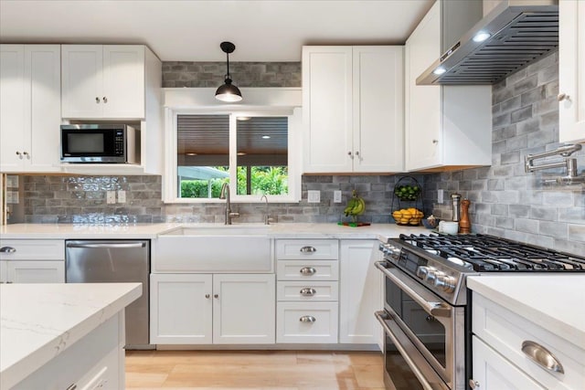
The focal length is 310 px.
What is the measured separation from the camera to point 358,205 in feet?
8.60

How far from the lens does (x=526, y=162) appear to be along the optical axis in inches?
59.5

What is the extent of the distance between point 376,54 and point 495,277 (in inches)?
80.4

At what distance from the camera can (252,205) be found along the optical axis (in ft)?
9.64

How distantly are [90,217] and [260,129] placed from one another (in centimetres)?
181

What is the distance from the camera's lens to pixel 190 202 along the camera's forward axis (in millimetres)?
2928

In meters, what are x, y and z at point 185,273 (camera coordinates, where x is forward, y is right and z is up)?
(2.26, -0.80, -0.58)

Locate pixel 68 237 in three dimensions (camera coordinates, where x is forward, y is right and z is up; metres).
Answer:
(2.22, -1.63, -0.31)

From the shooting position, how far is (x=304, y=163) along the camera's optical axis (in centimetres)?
251

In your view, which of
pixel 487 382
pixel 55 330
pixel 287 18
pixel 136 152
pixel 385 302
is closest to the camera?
pixel 55 330

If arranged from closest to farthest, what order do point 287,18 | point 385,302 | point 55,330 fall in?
point 55,330
point 385,302
point 287,18

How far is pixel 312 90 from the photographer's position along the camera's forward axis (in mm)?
2490

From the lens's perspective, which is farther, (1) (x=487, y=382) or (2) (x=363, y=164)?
(2) (x=363, y=164)

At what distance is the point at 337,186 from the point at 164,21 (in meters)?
1.93

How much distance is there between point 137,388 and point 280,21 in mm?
2665

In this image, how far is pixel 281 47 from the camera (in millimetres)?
2621

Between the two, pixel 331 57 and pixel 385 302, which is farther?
pixel 331 57

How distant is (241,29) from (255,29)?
0.11 meters

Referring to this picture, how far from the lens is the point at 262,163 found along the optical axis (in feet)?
9.78

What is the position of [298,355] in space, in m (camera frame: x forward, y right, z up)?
(2.27, 0.04, -1.19)

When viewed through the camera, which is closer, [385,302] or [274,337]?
[385,302]

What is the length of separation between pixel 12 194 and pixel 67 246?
115 cm

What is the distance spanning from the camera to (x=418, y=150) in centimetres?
224
